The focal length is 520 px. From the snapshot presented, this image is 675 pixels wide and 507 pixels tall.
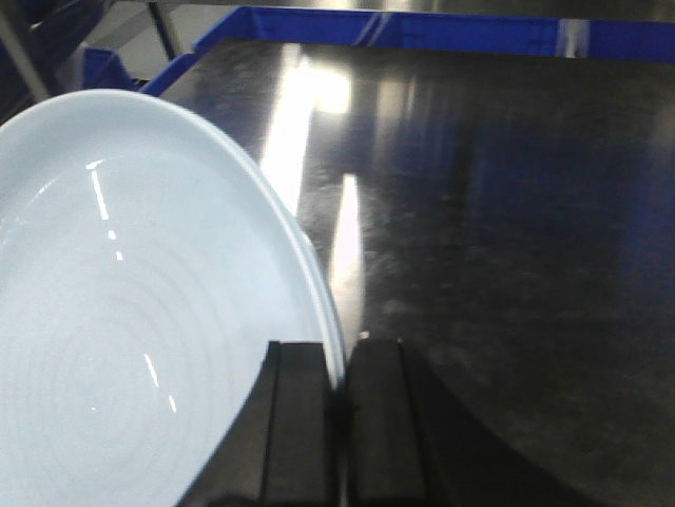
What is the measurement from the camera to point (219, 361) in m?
0.162

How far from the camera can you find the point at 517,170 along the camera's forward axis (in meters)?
0.506

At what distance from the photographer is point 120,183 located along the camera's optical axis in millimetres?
184

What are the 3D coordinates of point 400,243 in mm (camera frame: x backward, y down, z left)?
(-447, 6, -54)

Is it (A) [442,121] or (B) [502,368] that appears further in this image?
(A) [442,121]

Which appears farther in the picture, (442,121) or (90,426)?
(442,121)

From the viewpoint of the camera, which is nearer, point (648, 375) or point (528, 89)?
point (648, 375)

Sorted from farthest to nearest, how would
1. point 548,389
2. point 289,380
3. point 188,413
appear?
point 548,389
point 188,413
point 289,380

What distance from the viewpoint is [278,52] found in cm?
72.7

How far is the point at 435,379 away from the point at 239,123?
0.451 metres

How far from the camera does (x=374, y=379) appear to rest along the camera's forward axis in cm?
9.6

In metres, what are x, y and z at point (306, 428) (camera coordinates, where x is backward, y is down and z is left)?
(-0.084, 0.031, 0.005)

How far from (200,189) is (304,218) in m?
0.249

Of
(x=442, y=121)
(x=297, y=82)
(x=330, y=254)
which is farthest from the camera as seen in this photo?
(x=297, y=82)

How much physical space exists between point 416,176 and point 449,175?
0.115ft

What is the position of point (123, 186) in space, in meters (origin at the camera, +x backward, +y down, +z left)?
(-0.183, -0.017, 0.075)

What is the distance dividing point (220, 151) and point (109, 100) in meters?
0.043

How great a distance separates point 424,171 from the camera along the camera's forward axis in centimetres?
51.8

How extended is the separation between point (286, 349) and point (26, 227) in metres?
0.141

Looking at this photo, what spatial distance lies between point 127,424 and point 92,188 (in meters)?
0.083

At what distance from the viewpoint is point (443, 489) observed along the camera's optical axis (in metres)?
0.067

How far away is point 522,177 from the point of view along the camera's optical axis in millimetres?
498

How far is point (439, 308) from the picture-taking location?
388 millimetres
